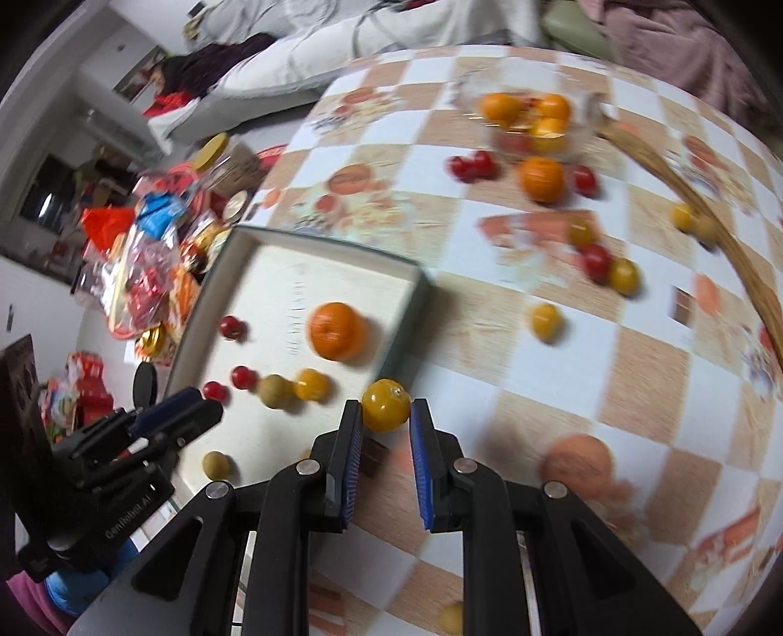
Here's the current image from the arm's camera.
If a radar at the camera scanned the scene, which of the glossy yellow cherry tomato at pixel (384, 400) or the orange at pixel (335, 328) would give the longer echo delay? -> the orange
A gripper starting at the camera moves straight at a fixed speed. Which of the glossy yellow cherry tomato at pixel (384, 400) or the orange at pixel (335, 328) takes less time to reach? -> the glossy yellow cherry tomato
